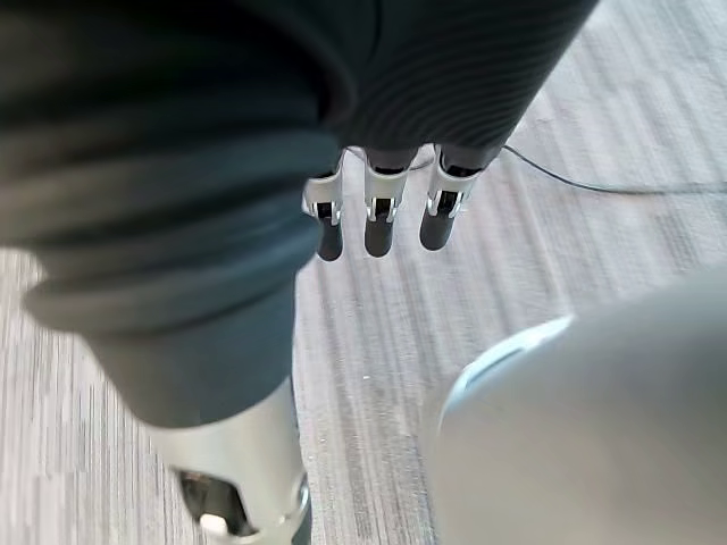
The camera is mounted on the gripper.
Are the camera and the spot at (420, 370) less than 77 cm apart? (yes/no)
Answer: yes
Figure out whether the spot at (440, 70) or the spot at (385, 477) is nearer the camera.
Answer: the spot at (440, 70)
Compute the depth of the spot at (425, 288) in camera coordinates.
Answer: 56.3 cm
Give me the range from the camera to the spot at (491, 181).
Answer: 58.7 cm
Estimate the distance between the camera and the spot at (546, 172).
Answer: 58.6 cm
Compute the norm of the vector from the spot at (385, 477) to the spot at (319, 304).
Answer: 28.0 cm
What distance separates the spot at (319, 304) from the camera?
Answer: 59.0 cm
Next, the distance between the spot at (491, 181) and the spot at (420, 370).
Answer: 34.1 cm
